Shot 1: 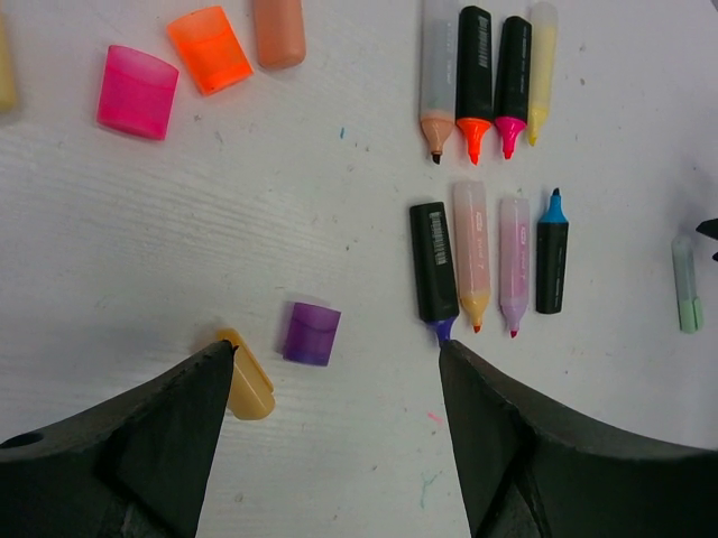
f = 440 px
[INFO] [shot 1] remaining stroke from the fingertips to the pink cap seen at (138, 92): 91 mm
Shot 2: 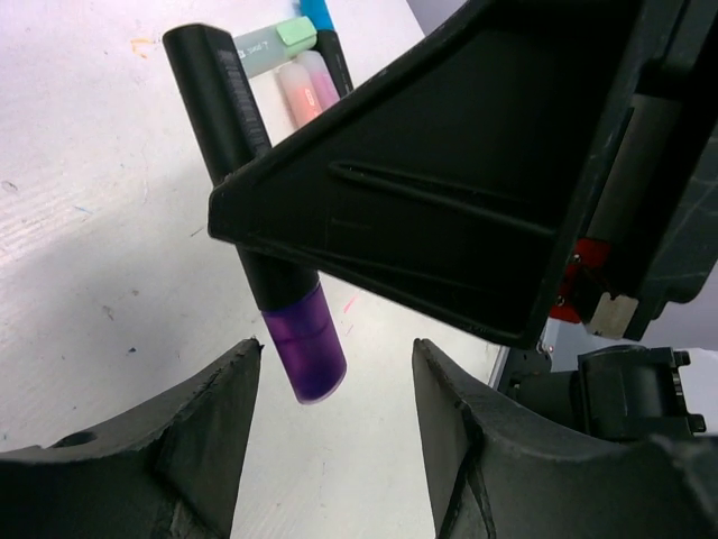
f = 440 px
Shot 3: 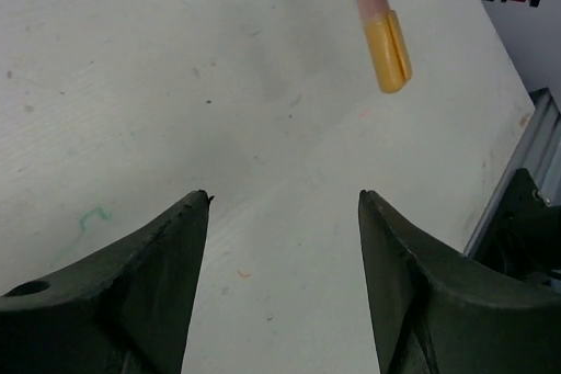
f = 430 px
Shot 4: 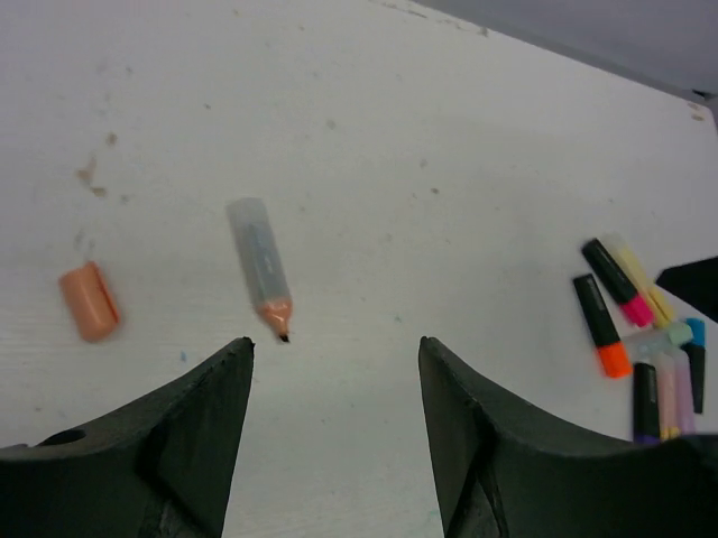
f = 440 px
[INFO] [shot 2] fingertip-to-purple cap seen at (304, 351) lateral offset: 9 mm to the left
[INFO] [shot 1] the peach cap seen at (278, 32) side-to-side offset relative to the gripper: 31 mm to the left
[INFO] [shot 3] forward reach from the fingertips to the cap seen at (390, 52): 111 mm
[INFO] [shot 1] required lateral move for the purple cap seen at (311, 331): left
